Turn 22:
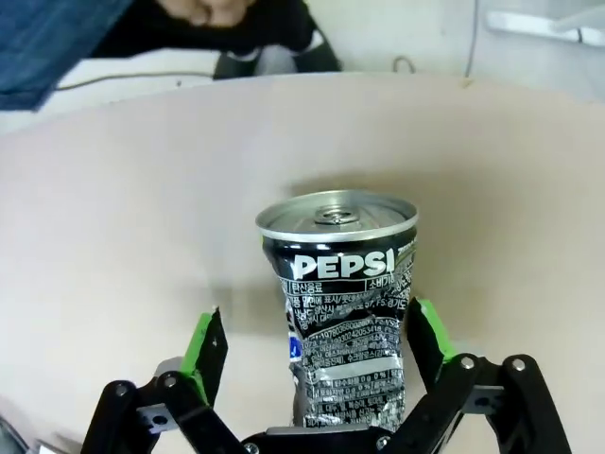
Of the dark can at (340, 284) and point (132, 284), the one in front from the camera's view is the dark can at (340, 284).
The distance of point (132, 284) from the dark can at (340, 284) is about 0.121 m.
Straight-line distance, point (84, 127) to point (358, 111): 0.131 m.
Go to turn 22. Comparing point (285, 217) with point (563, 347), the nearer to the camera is point (285, 217).
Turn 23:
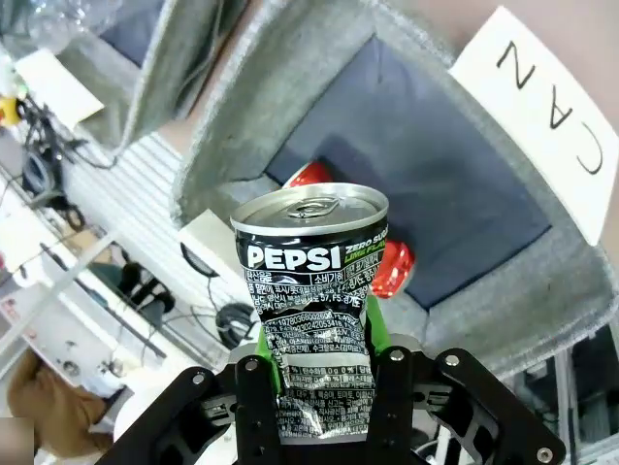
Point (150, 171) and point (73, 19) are 0.354 m apart.
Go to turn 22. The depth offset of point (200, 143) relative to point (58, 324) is -0.058 m.
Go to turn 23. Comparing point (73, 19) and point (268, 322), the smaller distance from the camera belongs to point (268, 322).
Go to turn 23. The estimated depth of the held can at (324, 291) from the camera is 0.111 m.
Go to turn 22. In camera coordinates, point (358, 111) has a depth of 0.120 m.
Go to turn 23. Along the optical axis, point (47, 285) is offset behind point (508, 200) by 0.595 m.
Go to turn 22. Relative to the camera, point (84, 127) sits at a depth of 0.142 m.
